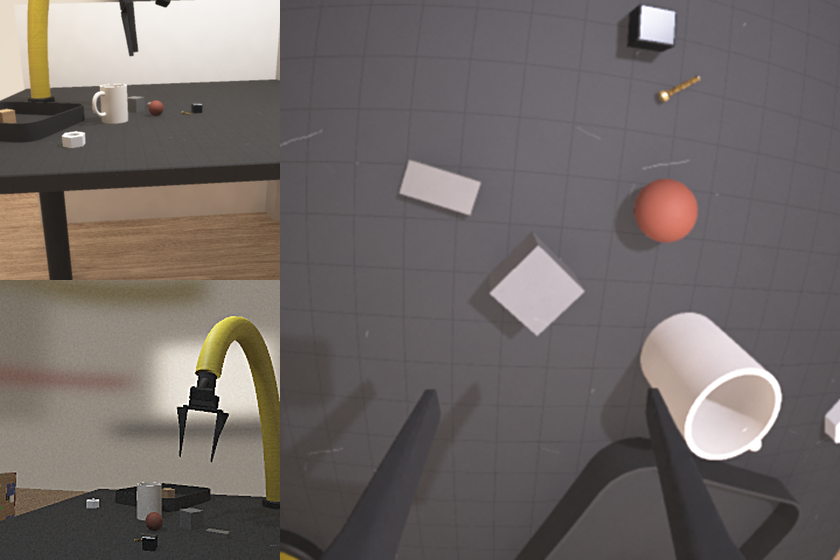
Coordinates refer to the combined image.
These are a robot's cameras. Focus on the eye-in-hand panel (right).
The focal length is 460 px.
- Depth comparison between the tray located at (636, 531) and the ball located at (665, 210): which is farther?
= tray
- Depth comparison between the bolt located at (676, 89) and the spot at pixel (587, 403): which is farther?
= spot at pixel (587, 403)
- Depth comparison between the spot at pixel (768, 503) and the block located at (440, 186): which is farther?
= spot at pixel (768, 503)
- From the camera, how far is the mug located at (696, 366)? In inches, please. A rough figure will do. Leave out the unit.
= 10
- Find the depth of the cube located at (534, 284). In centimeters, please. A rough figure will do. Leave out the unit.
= 26
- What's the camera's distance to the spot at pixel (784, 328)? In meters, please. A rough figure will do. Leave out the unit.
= 0.34
